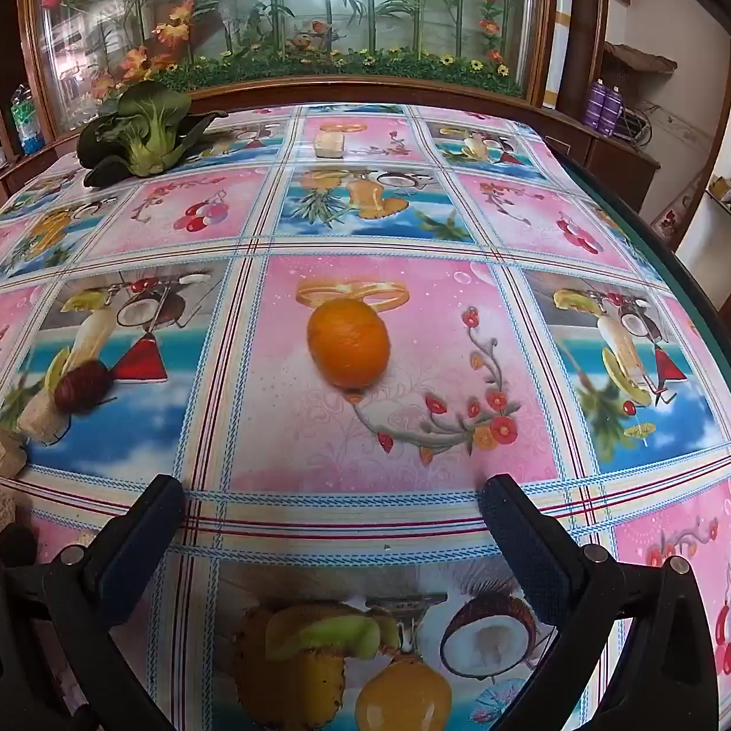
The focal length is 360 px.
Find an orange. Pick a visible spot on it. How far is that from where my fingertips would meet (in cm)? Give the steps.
Where the fingertips would meet: at (334, 474), depth: about 12.9 cm
Orange: at (348, 339), depth: about 12.1 cm
Forward = object depth - fingertip depth = 12.1 - 12.9 = -0.8 cm
Right of the fingertips: about 0.5 cm
Down from the fingertips: about -4.9 cm
Straight-line distance = sqrt(forward^2 + right^2 + down^2) = sqrt((-0.8)^2 + 0.5^2 + (-4.9)^2) = 5.0 cm
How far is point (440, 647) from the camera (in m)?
0.082
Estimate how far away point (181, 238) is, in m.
0.207
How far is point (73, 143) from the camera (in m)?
0.846
